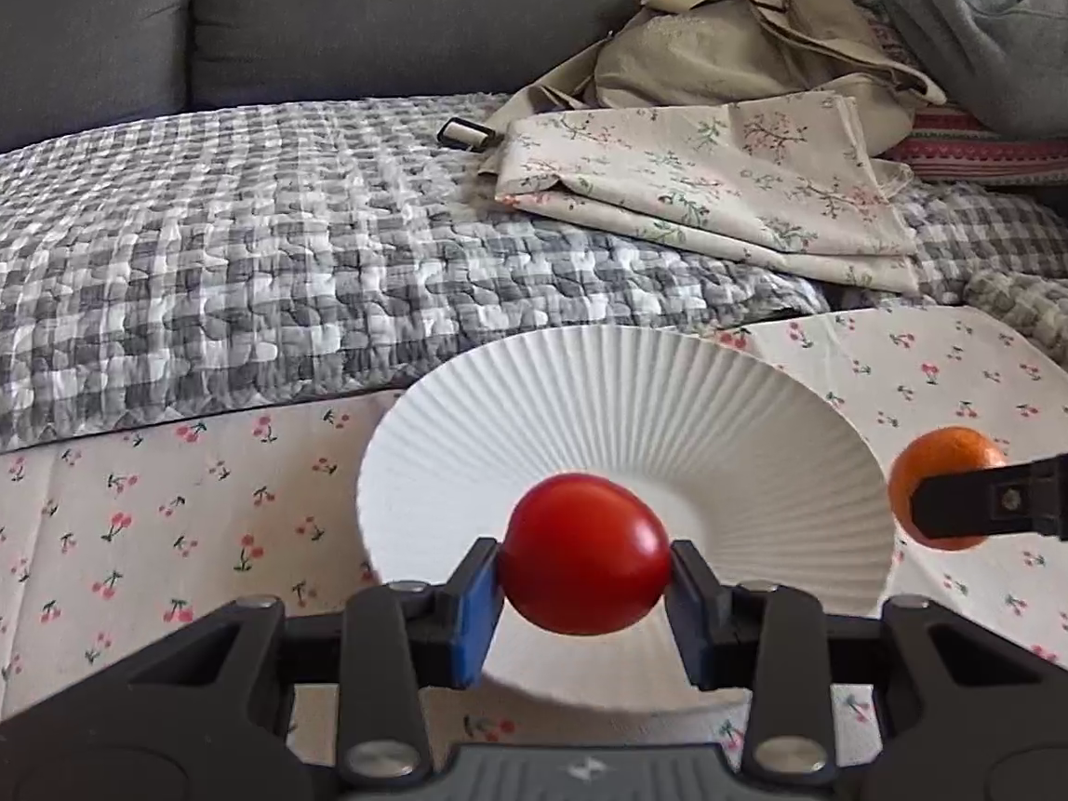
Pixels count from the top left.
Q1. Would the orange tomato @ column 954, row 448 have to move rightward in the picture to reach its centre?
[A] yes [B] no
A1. B

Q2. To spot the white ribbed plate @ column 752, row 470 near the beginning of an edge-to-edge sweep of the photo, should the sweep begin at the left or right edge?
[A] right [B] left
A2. A

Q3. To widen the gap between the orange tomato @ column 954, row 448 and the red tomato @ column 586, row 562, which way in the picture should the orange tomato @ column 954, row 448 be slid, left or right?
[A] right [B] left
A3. A

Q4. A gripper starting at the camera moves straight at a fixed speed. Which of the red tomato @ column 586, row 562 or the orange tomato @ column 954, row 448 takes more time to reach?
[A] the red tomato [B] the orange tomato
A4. B

